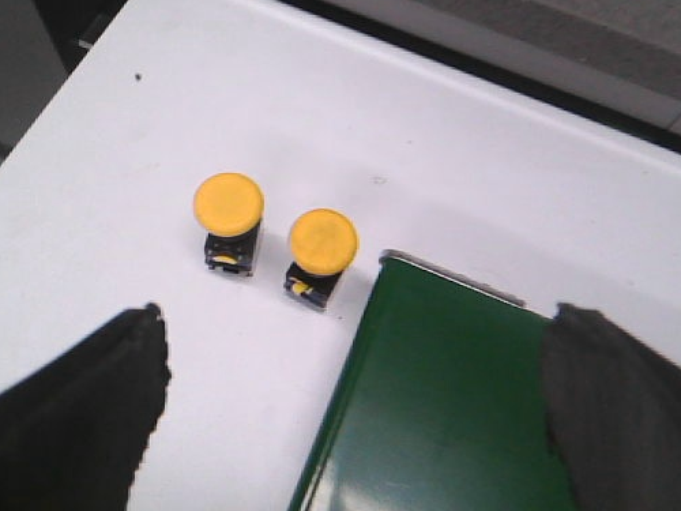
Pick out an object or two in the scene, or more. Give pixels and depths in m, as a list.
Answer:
- green belt (452,434): 0.338 m

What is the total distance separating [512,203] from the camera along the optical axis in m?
0.462

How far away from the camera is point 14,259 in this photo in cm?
41.9

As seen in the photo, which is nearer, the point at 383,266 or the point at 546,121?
the point at 383,266

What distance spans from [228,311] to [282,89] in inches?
6.72

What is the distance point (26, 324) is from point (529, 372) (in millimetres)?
288

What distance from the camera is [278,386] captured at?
40.3 centimetres

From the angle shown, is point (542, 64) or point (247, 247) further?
point (542, 64)

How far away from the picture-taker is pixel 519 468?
33.5 centimetres

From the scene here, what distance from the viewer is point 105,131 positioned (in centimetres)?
45.7

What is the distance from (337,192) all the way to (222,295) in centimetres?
10.3

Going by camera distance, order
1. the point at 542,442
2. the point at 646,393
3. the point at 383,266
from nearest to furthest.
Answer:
the point at 646,393 → the point at 542,442 → the point at 383,266

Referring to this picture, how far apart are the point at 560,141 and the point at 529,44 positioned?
77 millimetres

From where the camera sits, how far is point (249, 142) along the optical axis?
0.463 m

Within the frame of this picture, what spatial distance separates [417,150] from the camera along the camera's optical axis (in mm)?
472

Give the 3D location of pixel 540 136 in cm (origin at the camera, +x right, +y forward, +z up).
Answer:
(14.7, 48.5, 8.7)

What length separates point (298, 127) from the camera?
1.545ft

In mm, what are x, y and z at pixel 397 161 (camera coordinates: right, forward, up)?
(40, 467, 66)
